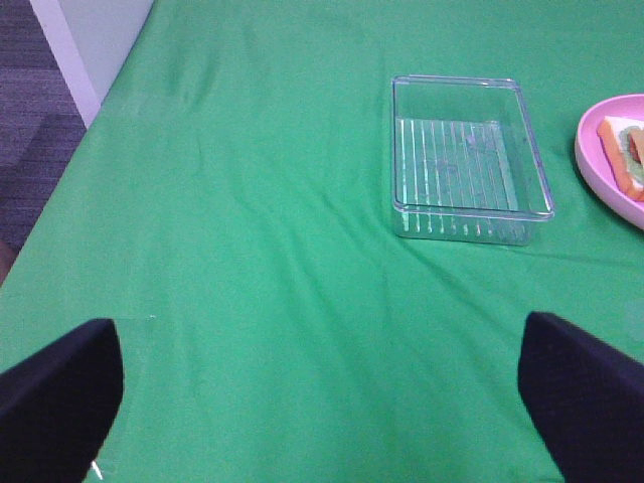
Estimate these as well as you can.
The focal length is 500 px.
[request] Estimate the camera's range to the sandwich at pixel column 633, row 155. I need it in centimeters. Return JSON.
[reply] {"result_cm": 48.5}
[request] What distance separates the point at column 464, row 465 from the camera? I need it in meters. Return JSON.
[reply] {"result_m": 0.332}
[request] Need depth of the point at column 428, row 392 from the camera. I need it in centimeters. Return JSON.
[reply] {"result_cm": 36.3}
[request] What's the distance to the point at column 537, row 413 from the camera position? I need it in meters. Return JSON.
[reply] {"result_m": 0.114}
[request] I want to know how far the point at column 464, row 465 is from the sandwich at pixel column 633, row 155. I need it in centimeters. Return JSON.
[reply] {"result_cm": 34.2}
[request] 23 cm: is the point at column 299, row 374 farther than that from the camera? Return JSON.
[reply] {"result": true}
